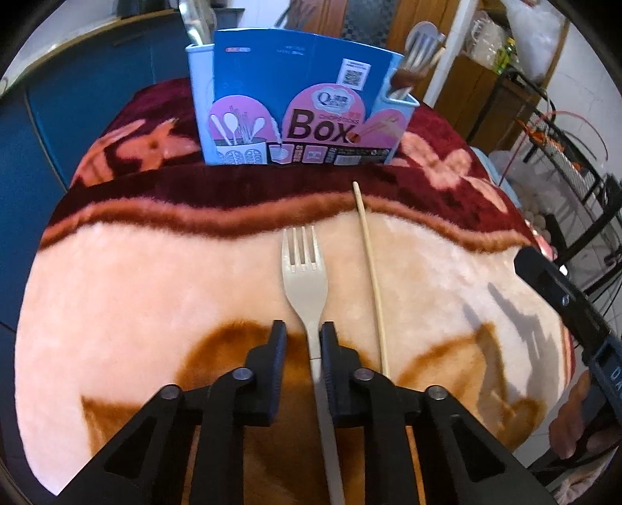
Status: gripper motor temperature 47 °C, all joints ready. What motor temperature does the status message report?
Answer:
The gripper motor temperature is reported as 47 °C.
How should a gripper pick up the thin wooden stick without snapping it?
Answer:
Grip gently near its middle
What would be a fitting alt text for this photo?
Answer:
A gripper reaches over a fluffy patterned blanket with tableware and a box on it.
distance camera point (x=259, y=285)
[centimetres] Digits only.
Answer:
14
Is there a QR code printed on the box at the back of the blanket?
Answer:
Yes, a QR code is printed on the box.
